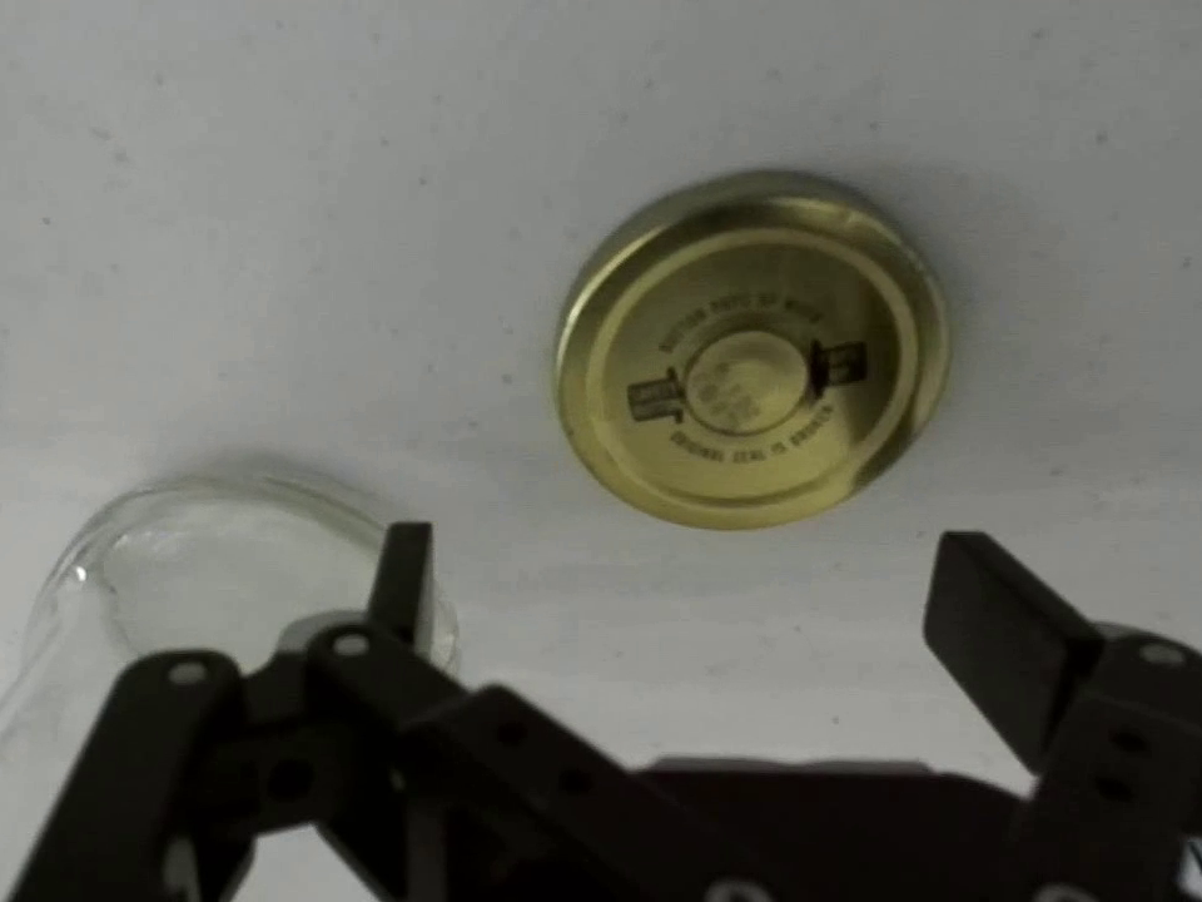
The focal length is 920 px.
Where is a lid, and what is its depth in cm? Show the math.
Pixel: (750, 362)
Opposite edges: (601, 484), (889, 224)
Size in pixels = sqrt((889 - 601)**2 + (484 - 224)**2) = 388 px
Physical size ~ 6.7 cm
Distance = focal length * physical size / size in pixels = 920 * 6.7 / 388 = 15.9 cm
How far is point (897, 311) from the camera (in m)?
0.152
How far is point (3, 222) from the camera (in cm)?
15.8
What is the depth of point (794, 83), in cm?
13.9
